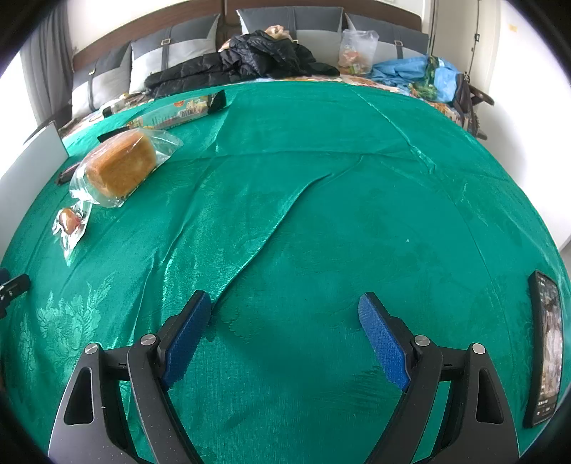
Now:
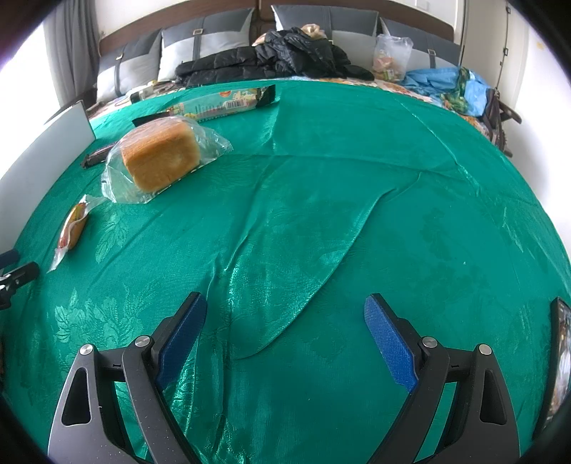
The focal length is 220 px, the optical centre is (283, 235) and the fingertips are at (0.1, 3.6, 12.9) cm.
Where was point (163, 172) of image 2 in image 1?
[129, 176]
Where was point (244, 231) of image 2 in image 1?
[181, 227]
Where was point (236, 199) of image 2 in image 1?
[176, 199]
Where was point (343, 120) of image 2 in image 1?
[290, 115]
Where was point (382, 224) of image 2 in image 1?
[309, 209]
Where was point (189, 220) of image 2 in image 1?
[138, 222]
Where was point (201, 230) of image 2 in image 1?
[146, 230]
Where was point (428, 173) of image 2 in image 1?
[372, 156]
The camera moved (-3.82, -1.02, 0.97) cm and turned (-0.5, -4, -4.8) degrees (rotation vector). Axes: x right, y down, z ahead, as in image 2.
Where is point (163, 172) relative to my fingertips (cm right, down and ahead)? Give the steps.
In image 1: (129, 176)
Lens distortion: too large to triangulate
Depth by eye ~ 15.8 cm
Right of the camera ~ -10.0 cm
Down from the camera ~ -5.2 cm
From the fingertips = (right, down, depth) - fingertips = (-10.0, -5.2, 15.8) - (0.1, 3.6, 12.9) = (-10.1, -8.8, 2.9) cm
Between the fingers? no
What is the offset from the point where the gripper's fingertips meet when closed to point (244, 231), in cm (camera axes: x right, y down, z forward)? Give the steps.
In image 1: (181, 227)
Lens distortion: too large to triangulate
Depth by eye ~ 14.2 cm
Right of the camera = (x - centre x) * depth / focal length = (244 - 283) * 14.2 / 220 = -2.5 cm
Down from the camera = (y - centre y) * depth / focal length = (231 - 235) * 14.2 / 220 = -0.3 cm
From the fingertips = (right, down, depth) - fingertips = (-2.5, -0.3, 14.2) - (0.1, 3.6, 12.9) = (-2.6, -3.9, 1.3) cm
Between the fingers? no
